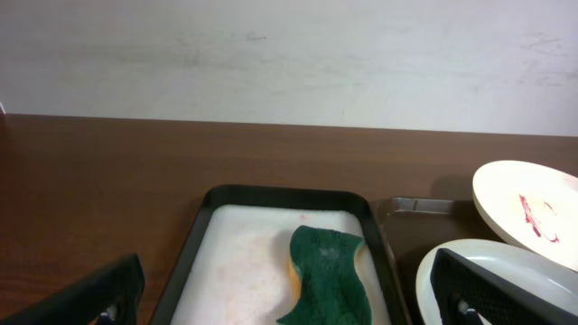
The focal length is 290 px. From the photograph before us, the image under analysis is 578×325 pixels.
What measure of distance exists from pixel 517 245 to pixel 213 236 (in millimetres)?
334

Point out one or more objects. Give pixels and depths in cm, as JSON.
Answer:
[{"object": "sponge", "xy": [330, 270], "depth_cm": 26.5}]

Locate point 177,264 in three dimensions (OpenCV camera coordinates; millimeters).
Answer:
(-103, 92, 267)

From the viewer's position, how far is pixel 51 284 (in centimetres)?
27.3

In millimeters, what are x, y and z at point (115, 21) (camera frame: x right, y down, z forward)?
(-317, -258, 528)

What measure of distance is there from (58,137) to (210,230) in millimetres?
404

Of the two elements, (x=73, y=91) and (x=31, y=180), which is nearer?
(x=31, y=180)

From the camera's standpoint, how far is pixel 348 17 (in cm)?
53.5

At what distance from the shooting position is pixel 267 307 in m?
0.252

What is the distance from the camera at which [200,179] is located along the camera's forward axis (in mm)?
437

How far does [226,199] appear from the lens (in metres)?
0.365

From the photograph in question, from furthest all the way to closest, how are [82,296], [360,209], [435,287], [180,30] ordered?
1. [180,30]
2. [360,209]
3. [435,287]
4. [82,296]

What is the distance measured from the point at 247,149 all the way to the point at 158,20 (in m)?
0.286

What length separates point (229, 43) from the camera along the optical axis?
0.552 m

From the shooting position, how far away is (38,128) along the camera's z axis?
55.3 cm

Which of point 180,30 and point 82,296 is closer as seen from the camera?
point 82,296

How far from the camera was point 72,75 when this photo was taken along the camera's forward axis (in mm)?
571

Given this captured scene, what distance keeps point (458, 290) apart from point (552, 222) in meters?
0.404
